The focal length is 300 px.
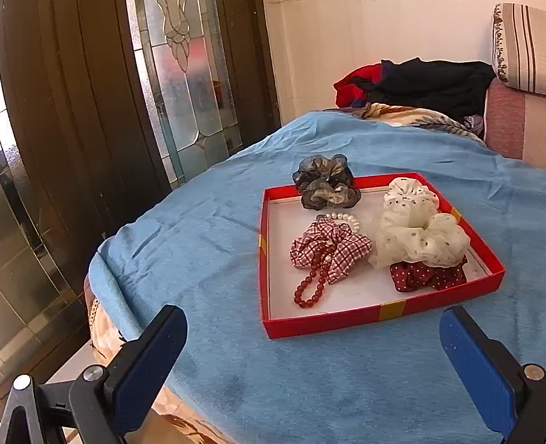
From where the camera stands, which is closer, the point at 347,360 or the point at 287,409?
the point at 287,409

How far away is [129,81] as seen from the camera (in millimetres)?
756

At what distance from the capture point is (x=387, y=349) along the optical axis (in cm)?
24.4

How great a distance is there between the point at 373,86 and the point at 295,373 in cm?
87.9

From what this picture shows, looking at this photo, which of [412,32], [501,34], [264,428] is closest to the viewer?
[264,428]

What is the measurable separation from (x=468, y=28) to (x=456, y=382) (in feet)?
3.281

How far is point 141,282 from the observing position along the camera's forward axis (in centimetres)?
39.7

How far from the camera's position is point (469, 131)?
0.619 m

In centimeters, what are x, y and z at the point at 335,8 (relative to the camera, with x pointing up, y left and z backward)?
(82.2, -21.0, -91.8)

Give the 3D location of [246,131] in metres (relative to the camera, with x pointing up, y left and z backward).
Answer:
(0.367, 0.114, -1.190)

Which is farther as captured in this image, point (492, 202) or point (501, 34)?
point (501, 34)

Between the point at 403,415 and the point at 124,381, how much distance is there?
0.218m

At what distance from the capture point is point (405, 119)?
2.297ft

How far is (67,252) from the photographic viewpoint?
0.735m

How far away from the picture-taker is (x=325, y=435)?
0.192 metres

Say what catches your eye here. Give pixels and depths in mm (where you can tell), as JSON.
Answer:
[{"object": "dark red dotted scrunchie", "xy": [429, 275], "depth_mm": 270}, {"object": "pearl bracelet", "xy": [344, 218]}, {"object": "grey scrunchie", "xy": [327, 183], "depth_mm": 417}, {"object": "red bead bracelet", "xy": [312, 285]}, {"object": "red-checked scrunchie", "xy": [331, 248], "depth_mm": 332}, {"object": "red shallow box", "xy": [351, 321], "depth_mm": 269}]

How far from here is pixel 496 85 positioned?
56.9 cm

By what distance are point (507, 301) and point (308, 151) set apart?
52.1cm
